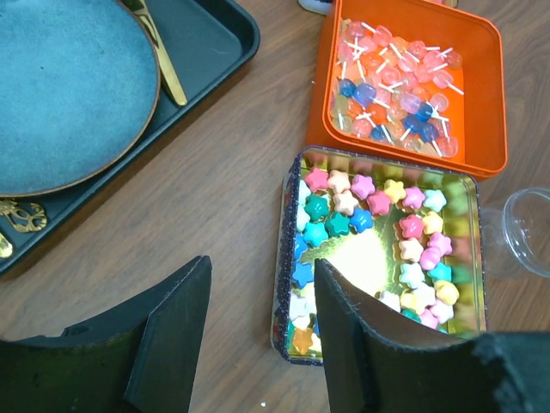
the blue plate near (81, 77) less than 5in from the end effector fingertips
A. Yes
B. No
B. No

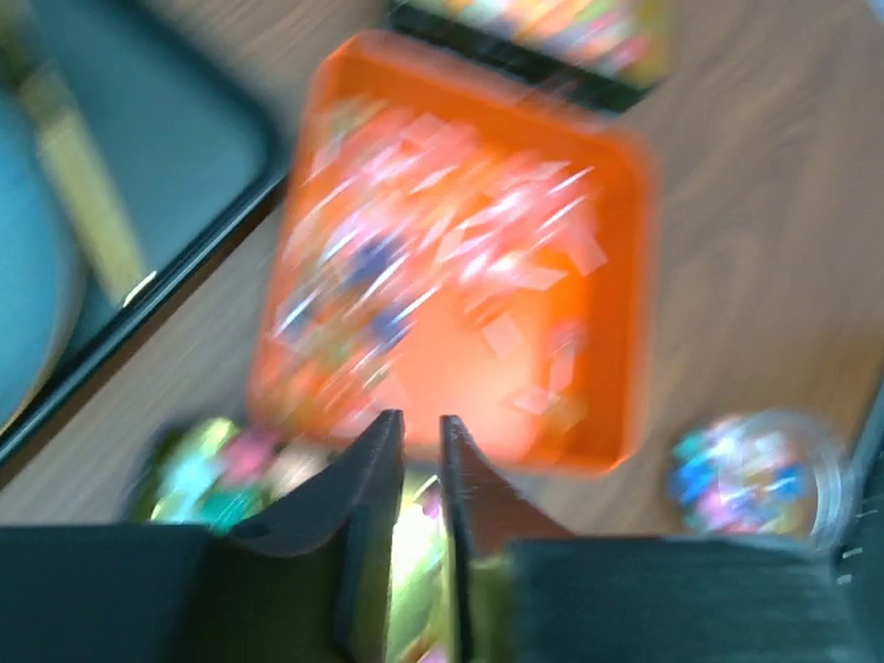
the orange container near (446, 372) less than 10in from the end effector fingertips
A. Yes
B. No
A. Yes

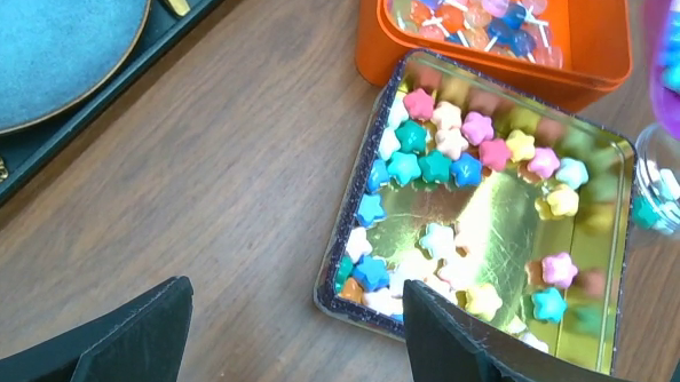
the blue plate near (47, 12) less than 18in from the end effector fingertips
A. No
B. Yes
B. Yes

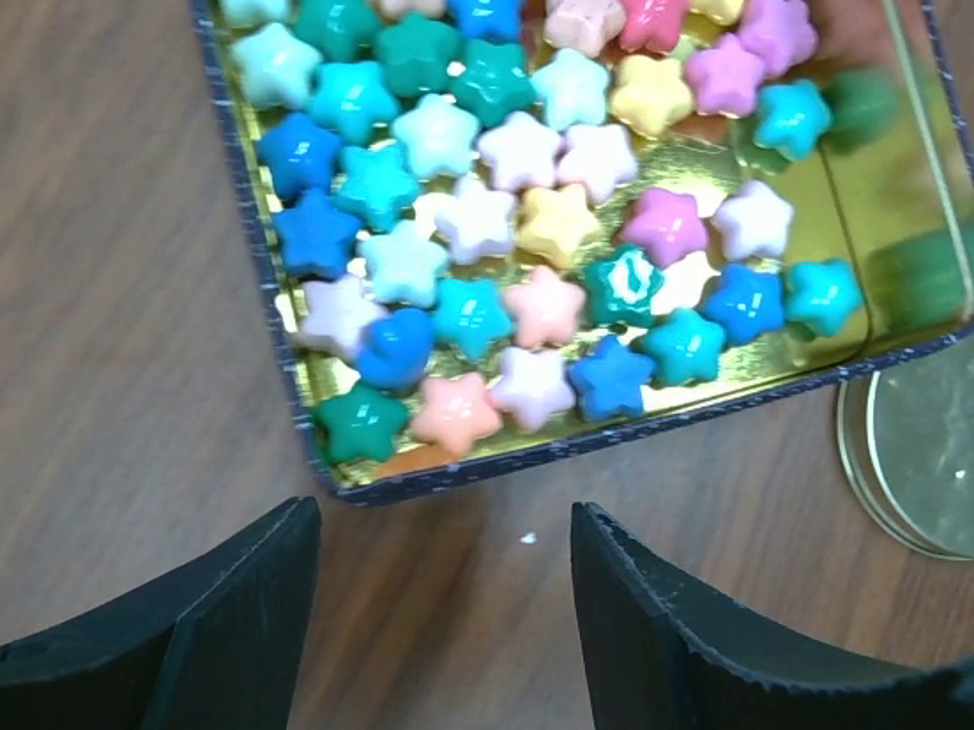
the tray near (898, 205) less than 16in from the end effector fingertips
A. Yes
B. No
A. Yes

